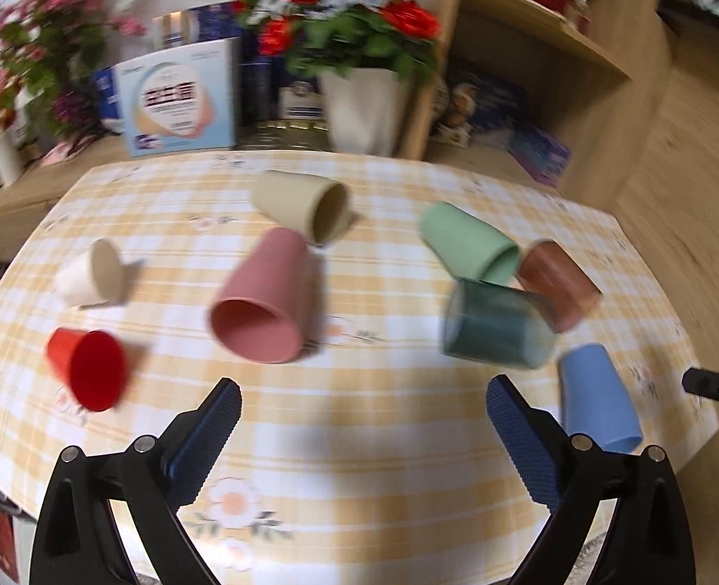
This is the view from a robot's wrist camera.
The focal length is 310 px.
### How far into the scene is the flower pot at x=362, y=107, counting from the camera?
45 cm

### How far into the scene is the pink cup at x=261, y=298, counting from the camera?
19 cm

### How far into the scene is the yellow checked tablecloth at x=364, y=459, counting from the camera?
20 cm

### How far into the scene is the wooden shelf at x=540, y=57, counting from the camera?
57 cm

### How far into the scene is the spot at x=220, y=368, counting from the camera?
23 cm

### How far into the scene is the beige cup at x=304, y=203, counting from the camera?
29 cm

